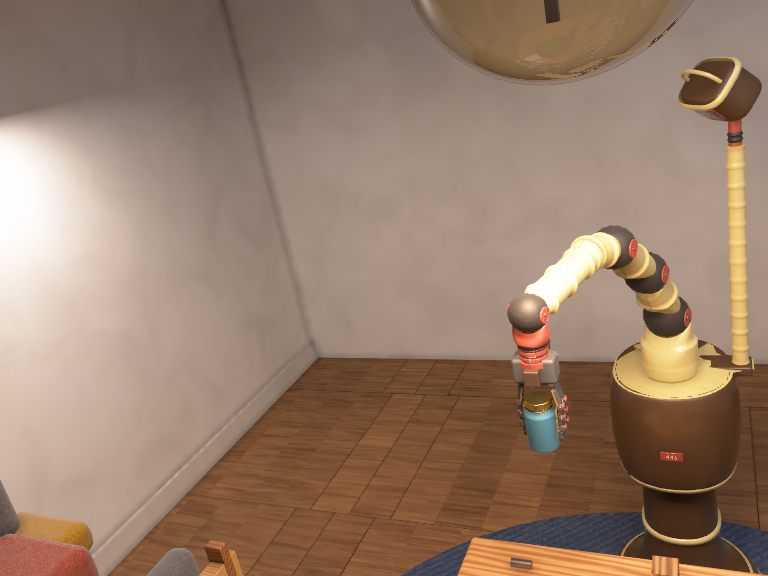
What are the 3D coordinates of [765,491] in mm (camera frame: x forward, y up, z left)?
(2982, -864, -1620)

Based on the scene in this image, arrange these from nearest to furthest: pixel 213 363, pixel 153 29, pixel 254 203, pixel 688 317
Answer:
pixel 688 317, pixel 153 29, pixel 213 363, pixel 254 203

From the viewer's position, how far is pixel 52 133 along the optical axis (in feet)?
10.38

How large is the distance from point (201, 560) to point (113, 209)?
1.74 m

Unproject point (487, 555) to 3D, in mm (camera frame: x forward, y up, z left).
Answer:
(1938, -738, -286)

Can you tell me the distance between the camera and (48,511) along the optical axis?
308.7 centimetres

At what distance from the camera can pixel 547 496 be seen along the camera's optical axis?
10.588ft

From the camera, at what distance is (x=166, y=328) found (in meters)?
3.77

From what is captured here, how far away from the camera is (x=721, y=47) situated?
3.36 meters

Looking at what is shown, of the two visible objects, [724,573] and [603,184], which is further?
[603,184]

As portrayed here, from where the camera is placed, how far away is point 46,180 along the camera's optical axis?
3128 millimetres

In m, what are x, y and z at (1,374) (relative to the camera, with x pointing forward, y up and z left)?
(2.906, -0.358, 1.582)

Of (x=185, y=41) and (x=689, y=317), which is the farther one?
(x=185, y=41)

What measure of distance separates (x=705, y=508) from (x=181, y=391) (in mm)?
2703

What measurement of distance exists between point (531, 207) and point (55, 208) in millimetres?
2491

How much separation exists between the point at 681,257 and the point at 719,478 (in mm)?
2004

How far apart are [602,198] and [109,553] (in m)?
3.11

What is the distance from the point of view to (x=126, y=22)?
358.3 cm

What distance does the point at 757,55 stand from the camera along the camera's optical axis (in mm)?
3314

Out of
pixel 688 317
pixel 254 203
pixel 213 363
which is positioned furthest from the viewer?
pixel 254 203

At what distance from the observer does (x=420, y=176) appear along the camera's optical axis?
4234mm

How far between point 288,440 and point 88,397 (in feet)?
4.05

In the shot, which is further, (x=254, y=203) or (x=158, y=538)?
(x=254, y=203)
